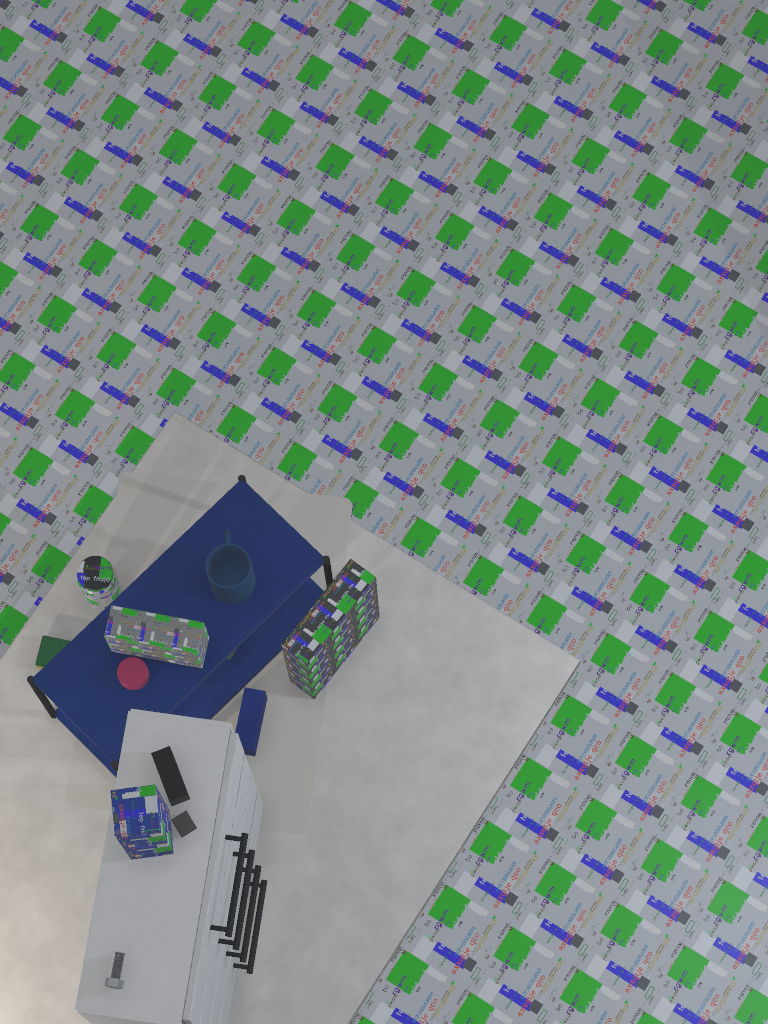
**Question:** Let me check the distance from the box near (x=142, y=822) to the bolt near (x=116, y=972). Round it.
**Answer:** 0.3 m.

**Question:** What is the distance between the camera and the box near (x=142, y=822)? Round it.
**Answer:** 3.9 m.

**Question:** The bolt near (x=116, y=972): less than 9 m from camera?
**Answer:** Yes.

